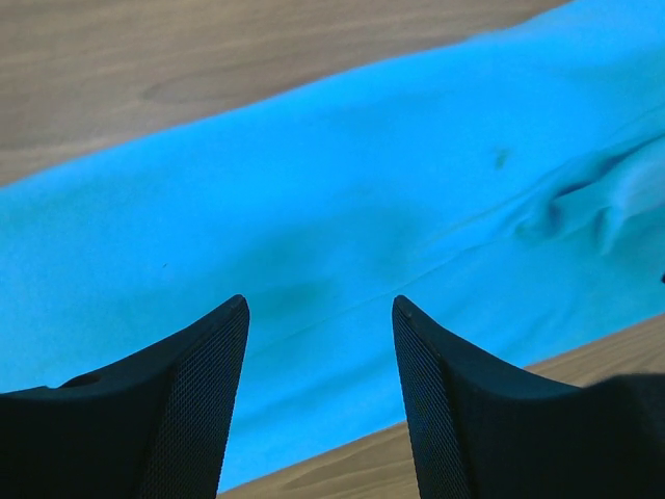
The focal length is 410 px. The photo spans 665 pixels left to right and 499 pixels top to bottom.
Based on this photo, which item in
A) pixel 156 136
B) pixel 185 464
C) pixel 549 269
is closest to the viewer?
pixel 185 464

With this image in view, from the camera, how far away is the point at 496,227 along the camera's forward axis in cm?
20.6

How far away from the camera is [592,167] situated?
0.664 ft

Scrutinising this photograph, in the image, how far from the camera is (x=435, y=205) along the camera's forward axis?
0.195 meters

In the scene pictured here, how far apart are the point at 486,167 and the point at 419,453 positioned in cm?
13.8

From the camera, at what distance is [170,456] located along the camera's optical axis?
0.080 meters

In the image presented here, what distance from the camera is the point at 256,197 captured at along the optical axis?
0.609 ft

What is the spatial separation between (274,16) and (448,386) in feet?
0.563

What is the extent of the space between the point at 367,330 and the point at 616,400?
0.179 meters

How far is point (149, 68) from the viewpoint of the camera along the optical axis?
174mm

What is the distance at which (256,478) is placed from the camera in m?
0.224

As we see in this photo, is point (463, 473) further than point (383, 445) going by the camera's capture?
No

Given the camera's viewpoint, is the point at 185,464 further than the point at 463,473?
Yes

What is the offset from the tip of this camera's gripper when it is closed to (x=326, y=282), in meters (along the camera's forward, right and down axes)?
(0.050, 0.002, -0.005)

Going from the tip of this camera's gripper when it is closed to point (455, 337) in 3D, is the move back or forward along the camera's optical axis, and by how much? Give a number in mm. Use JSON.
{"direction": "back", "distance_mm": 47}

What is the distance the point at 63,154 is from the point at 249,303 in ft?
0.342

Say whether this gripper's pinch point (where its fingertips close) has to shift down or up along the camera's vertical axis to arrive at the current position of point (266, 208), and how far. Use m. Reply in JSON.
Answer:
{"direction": "up", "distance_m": 0.040}

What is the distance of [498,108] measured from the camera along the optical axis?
0.188m

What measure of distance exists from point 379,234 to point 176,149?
0.329 ft

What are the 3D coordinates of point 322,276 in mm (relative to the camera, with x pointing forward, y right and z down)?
(198, -6, 10)

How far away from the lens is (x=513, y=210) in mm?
204

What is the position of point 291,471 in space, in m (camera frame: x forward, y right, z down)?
(0.227, -0.025, 0.122)

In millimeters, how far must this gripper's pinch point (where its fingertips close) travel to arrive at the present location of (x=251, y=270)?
56

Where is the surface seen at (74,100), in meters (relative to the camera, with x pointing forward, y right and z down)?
(0.172, -0.111, -0.066)

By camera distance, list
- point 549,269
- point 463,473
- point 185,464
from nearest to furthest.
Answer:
point 463,473 → point 185,464 → point 549,269

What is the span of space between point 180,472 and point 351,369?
0.138 meters

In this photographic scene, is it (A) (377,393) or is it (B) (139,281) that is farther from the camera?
(A) (377,393)
